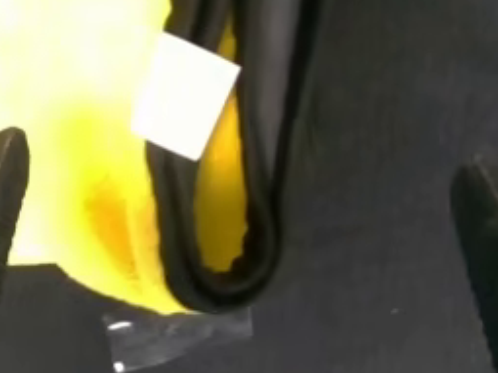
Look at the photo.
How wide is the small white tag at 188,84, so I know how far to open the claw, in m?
0.026 meters

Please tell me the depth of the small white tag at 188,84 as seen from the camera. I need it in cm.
19.6 centimeters

